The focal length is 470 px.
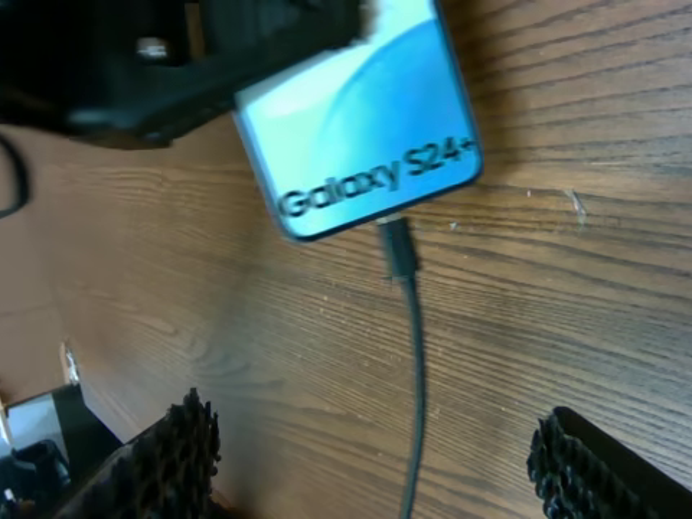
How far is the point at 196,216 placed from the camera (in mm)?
405

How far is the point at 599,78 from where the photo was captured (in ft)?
0.522

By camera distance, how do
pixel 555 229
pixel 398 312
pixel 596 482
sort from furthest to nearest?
pixel 398 312, pixel 555 229, pixel 596 482

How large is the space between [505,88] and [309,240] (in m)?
0.102

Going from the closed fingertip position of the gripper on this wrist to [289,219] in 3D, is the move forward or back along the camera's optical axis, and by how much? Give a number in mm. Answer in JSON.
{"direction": "forward", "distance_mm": 68}

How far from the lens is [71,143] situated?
600 mm

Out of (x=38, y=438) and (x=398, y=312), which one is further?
(x=38, y=438)

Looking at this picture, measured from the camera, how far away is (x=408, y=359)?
0.261 meters

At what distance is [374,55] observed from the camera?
0.507 feet

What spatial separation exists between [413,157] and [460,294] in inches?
3.56

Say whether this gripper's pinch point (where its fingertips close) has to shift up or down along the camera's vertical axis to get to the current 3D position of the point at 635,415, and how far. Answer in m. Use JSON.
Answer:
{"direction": "down", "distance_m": 0.028}

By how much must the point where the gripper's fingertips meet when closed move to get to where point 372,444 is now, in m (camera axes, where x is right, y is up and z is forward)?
(0.009, -0.086, 0.209)

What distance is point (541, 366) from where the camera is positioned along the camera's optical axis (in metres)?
0.202

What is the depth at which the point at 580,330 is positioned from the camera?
185 millimetres

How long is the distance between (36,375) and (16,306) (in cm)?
12.2

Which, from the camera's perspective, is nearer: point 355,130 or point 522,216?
point 355,130

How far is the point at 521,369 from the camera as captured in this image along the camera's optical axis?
0.210 metres

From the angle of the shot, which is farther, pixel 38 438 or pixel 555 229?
pixel 38 438

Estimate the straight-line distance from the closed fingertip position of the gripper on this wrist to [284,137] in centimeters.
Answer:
10.3

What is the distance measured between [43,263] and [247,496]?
0.589 m

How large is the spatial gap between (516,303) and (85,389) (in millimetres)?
877

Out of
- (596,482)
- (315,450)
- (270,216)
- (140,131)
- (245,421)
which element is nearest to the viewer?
(596,482)

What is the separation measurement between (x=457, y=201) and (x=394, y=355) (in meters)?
0.102

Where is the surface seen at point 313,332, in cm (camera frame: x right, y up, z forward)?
(-2.1, -4.9, 32.2)

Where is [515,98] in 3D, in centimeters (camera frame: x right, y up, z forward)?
(6.9, 6.5, 18.3)

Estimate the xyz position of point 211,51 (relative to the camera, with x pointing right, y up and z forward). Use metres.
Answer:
(-0.040, 0.062, 0.143)

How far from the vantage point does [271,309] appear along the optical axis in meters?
0.353
